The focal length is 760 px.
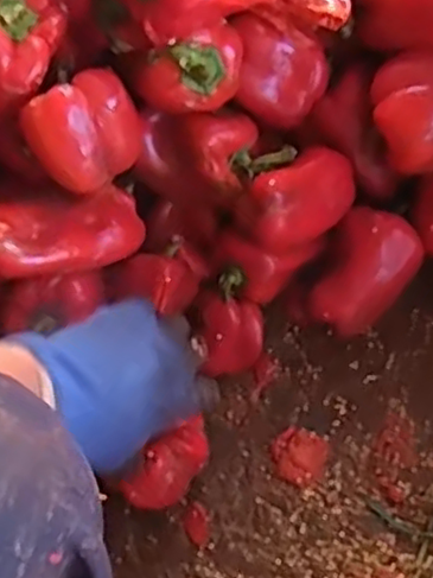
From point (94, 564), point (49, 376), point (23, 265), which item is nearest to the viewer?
point (94, 564)

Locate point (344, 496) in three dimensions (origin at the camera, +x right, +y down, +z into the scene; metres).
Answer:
(0.108, 0.174, 0.633)

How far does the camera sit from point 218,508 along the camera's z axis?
0.636 m

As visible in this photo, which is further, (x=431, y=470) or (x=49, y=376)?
(x=431, y=470)

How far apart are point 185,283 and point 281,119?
15.9 cm

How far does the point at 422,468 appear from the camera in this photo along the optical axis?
63.4 cm

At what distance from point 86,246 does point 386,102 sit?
262 millimetres

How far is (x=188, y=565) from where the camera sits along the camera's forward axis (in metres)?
0.621

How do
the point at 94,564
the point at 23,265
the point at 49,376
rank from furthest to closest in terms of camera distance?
the point at 23,265 → the point at 49,376 → the point at 94,564

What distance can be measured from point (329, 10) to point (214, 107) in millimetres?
123

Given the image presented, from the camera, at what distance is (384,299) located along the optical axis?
2.113 ft

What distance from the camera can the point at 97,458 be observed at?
0.471m

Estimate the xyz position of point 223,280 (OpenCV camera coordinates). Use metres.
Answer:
(0.006, -0.007, 0.625)

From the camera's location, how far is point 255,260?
618mm

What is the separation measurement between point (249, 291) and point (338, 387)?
12.0cm

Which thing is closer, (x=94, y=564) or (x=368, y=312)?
(x=94, y=564)

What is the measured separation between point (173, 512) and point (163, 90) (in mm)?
344

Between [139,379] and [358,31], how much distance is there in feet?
1.139

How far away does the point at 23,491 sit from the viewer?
0.231 metres

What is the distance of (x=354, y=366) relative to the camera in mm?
666

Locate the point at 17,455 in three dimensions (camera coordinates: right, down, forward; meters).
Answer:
(-0.063, 0.052, 0.241)

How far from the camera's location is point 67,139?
1.830 ft
